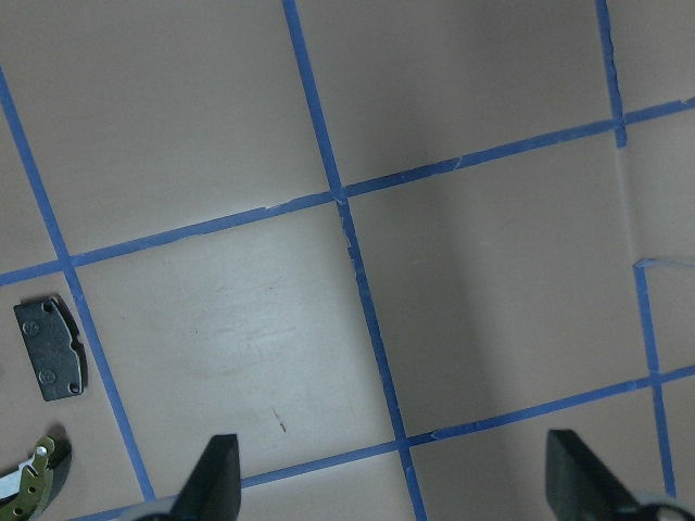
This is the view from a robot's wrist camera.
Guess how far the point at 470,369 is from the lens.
45.7 cm

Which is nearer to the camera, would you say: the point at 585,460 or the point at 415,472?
The point at 585,460

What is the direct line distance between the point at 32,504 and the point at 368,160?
42.3 cm

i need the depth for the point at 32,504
44.4 cm

